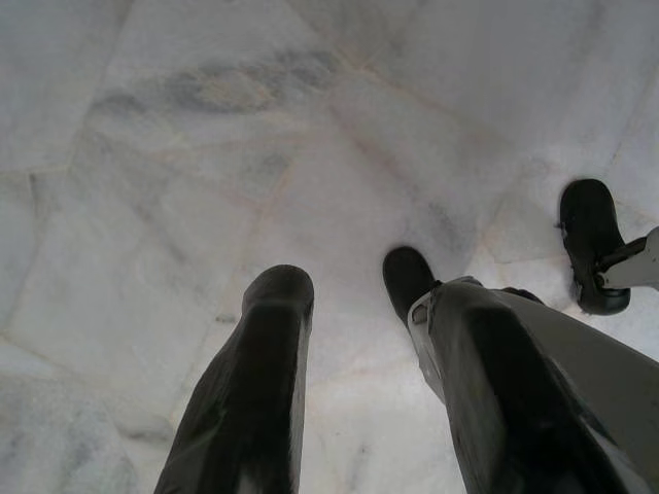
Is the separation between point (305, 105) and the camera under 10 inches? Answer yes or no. No
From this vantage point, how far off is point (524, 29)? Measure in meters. About 0.605 meters
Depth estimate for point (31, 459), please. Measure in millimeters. About 732 millimeters
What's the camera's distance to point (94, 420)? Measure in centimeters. About 71.3 centimeters
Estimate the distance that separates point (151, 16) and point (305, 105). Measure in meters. About 0.282 meters
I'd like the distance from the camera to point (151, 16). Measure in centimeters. About 65.0 centimeters
